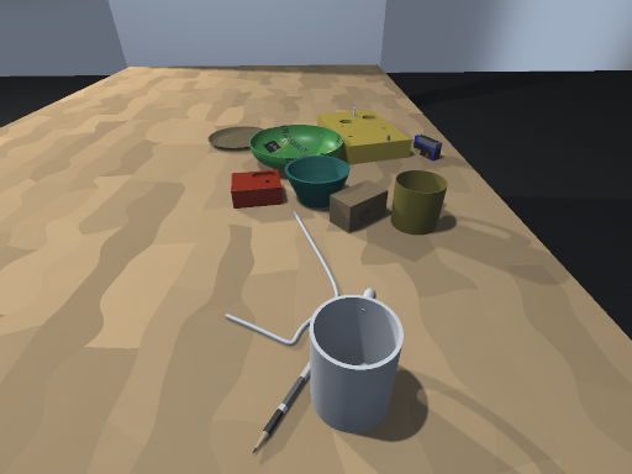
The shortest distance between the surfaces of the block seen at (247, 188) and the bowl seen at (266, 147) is 14 millimeters.
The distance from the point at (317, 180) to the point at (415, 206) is 192 millimeters.
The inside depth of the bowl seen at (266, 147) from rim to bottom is 44 millimeters.
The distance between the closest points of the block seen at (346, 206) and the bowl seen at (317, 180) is 14 millimeters.
